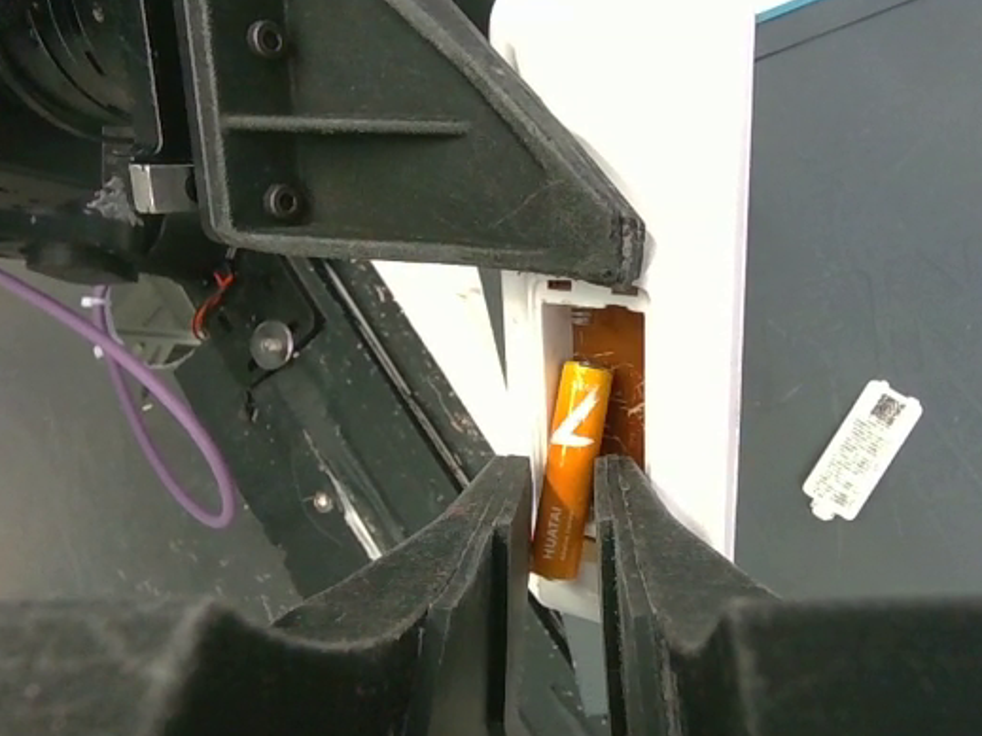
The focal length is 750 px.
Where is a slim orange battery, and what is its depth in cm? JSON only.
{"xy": [581, 402], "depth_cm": 14.5}
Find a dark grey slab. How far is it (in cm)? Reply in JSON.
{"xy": [973, 226], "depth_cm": 30.1}
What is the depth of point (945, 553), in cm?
30.1
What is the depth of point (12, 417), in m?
0.525
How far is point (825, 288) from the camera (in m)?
0.318
